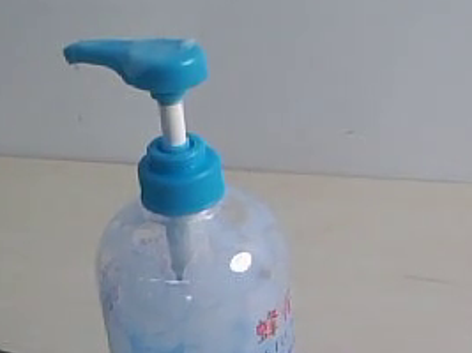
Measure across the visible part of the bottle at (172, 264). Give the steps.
Actual span ~ 8.4 cm
Edge pixels: (97, 276), (286, 248)
Span in the image = sqrt((286 - 97)**2 + (276 - 248)**2) = 191 px
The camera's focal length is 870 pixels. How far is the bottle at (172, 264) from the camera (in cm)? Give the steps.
Distance = focal length * actual span / span in the image = 870 * 8.4 / 191 = 38.3 cm
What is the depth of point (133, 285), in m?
0.370
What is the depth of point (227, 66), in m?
0.728
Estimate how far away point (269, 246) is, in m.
0.379
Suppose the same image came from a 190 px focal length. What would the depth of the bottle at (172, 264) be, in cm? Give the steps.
Distance = focal length * actual span / span in the image = 190 * 8.4 / 191 = 8.4 cm
